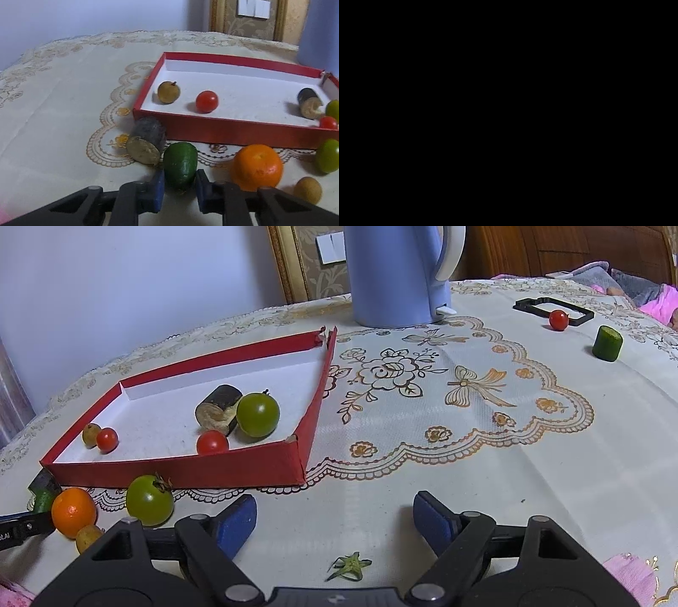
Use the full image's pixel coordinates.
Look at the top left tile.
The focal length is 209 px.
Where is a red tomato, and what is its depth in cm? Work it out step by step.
Location: (207, 101)
Endpoints: (195, 102), (218, 102)
Size in pixels = 218 - 195 = 23 px
True size ≈ 2.7 cm
Distance from the camera = focal length * true size / size in pixels = 209 * 2.7 / 23 = 24.5 cm
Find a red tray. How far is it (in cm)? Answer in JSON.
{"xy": [256, 128], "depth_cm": 18.8}
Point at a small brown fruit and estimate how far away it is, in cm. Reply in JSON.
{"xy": [307, 189], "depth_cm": 13.6}
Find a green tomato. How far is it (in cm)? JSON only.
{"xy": [330, 155], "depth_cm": 16.1}
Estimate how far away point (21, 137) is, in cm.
20.0
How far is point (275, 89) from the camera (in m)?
0.31
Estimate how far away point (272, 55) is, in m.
0.48
